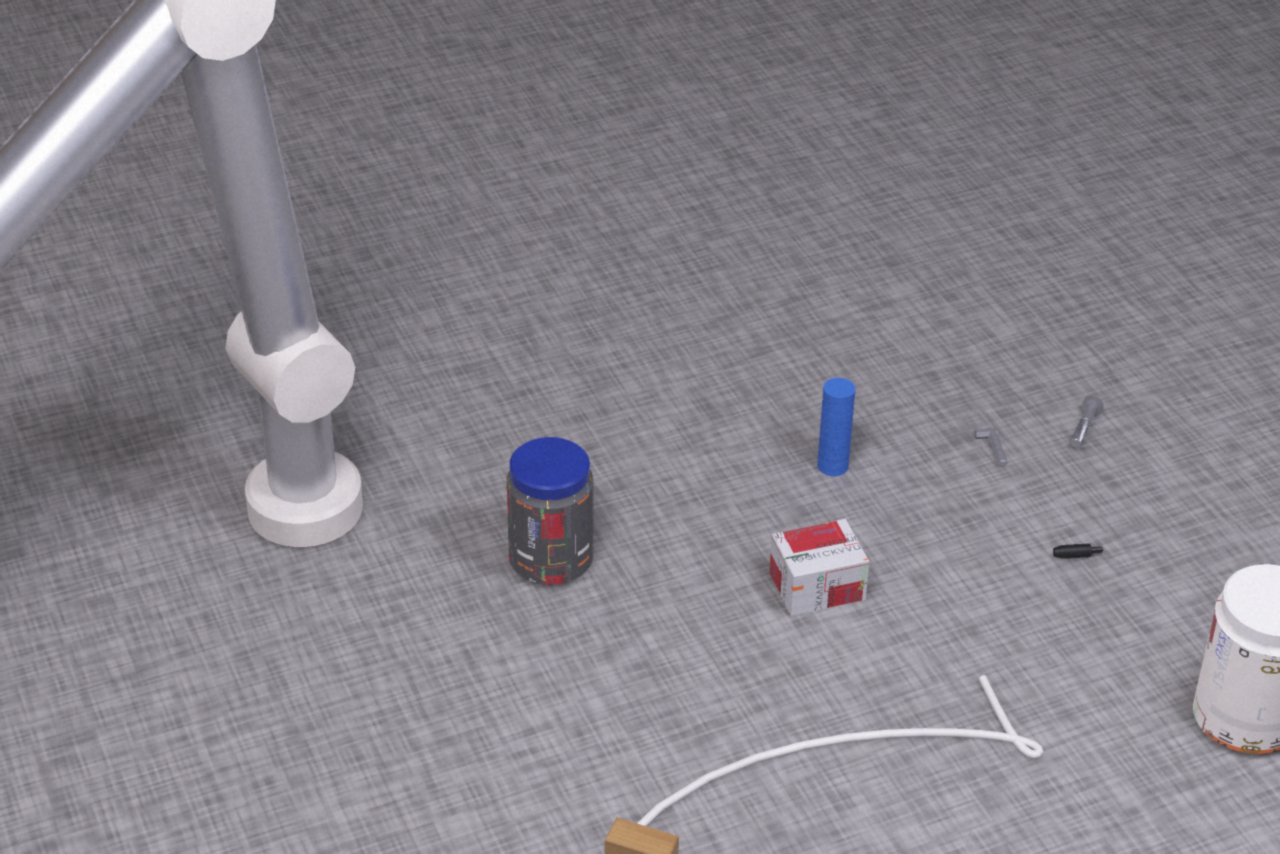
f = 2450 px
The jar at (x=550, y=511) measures seven centimetres across.
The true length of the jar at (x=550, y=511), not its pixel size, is twelve centimetres.
